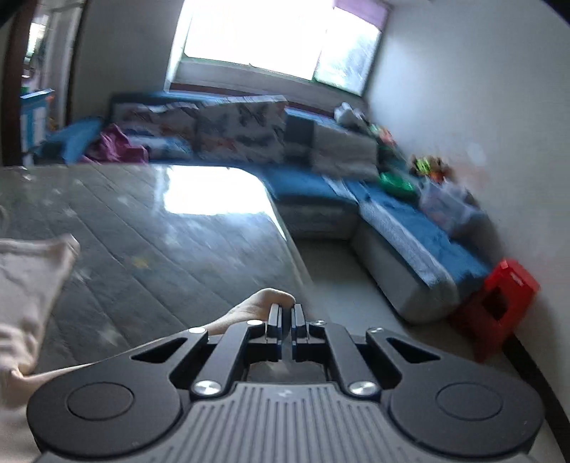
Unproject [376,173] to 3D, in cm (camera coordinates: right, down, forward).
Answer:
(72.2, -59.3, 197.4)

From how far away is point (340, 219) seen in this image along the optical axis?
1626 mm

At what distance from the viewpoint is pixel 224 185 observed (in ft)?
1.710

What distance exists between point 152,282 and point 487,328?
161.4 centimetres

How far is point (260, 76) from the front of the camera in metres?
2.198

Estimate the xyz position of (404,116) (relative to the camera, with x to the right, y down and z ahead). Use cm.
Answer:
(114.6, -127.0, 216.0)

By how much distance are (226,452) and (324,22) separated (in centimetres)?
319.3

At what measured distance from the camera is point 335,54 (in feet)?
7.646

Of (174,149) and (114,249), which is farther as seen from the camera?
(174,149)

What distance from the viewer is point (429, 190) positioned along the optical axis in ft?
5.412

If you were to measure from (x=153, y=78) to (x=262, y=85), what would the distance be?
1.141 meters

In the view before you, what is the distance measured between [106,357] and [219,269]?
17.4 centimetres

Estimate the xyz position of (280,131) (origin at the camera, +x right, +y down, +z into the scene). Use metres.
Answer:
(-0.044, -0.839, 1.785)

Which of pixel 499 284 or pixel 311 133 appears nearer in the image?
pixel 499 284

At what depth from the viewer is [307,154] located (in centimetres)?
199.9

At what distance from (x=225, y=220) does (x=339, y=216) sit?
1.275 meters

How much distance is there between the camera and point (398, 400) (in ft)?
0.164

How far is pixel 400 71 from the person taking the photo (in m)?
2.091

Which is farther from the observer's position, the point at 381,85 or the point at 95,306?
the point at 381,85

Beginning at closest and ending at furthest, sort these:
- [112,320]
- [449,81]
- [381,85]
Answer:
[112,320]
[449,81]
[381,85]

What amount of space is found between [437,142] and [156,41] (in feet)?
7.662

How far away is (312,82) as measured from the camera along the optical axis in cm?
241.2

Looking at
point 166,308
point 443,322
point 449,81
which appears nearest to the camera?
point 166,308
